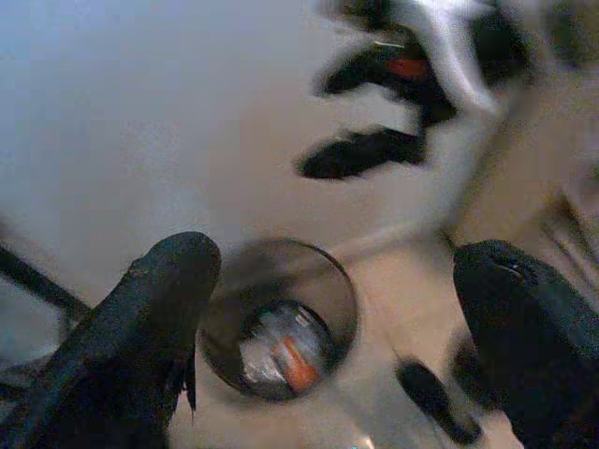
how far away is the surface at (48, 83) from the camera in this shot 334 mm
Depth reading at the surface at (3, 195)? 410 mm
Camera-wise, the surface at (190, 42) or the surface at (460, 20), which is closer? the surface at (460, 20)
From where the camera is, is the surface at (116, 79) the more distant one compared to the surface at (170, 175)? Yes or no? no
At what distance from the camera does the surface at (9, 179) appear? 397 mm
